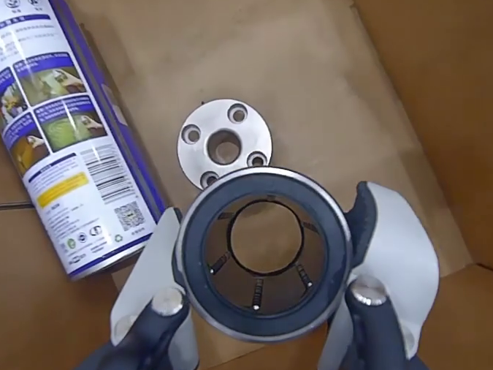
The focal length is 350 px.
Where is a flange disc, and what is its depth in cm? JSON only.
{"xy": [225, 142], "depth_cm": 21.5}
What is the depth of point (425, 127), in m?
0.192
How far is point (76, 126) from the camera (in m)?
0.171
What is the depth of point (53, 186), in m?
0.170
